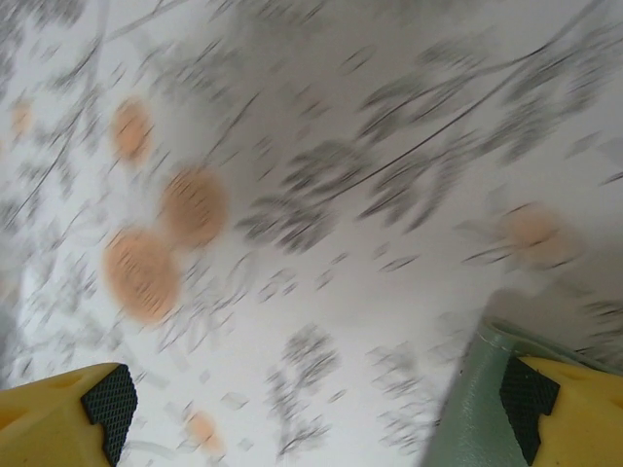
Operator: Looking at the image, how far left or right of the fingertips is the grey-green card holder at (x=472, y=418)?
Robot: 4.2 cm right
